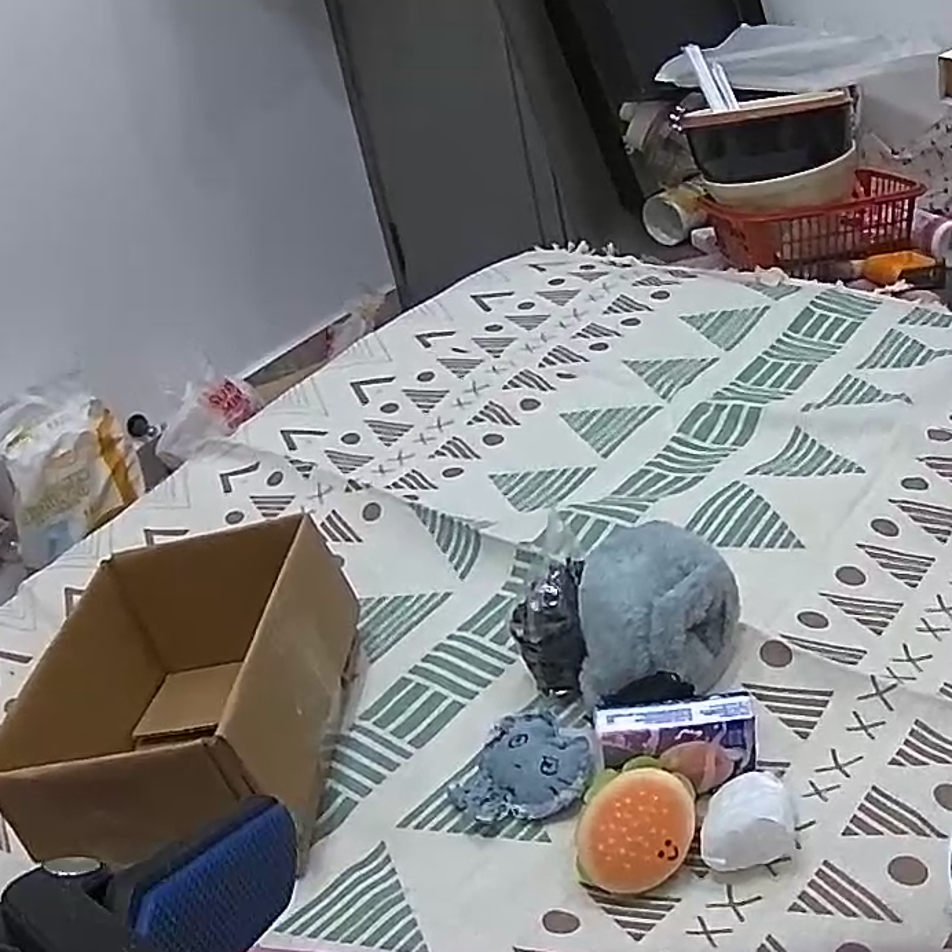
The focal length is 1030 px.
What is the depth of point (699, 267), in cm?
99.4
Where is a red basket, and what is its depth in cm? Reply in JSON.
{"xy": [819, 222], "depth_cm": 89.5}
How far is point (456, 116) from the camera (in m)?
1.70
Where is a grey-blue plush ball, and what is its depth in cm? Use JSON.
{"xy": [661, 621], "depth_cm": 48.0}
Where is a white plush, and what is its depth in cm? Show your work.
Pixel: (750, 823)
Edges: (745, 772), (750, 870)
Apparent size = √((750 - 745)² + (870 - 772)²) = 98 px
Actual size ≈ 4.3 cm
Distance from the camera = focal length × actual size / apparent size = 1030 × 4.3 / 98 = 45.2 cm
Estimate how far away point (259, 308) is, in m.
1.81
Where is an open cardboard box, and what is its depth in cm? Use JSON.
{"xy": [179, 710], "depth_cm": 59.0}
